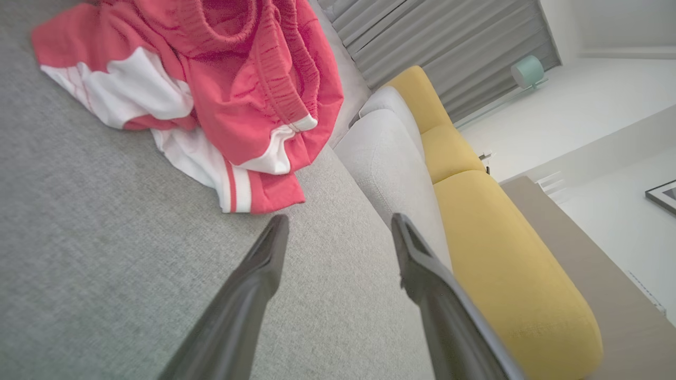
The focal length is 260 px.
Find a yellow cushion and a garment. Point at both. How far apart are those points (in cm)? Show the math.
Yellow cushion: pixel (510, 275), depth: about 85.5 cm
Garment: pixel (209, 72), depth: about 14.9 cm
Offset across the image: about 73.3 cm
Depth offset = 85.5 - 14.9 = 70.6 cm
Straight-line distance = sqrt(offset across the image^2 + depth offset^2) = sqrt(73.3^2 + 70.6^2) = 101.8 cm
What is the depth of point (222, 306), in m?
0.065
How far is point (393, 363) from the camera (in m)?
0.254
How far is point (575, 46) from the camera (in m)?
2.833
